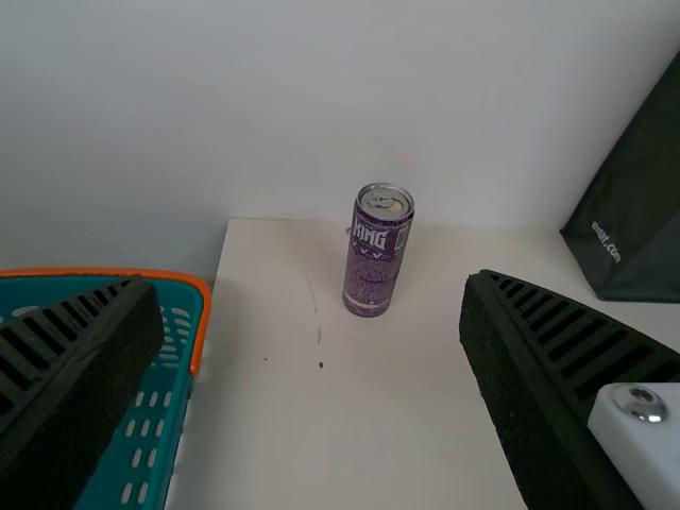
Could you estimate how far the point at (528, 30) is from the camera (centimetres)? It's about 41.6 centimetres away.
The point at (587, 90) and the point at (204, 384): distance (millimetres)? Best guess: 521 millimetres.
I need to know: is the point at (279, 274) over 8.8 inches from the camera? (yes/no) yes
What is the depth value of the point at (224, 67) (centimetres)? 43.2 centimetres or so.
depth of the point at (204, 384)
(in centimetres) Estimated at 40.9 centimetres.
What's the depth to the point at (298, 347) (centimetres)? Depth: 44.5 centimetres.
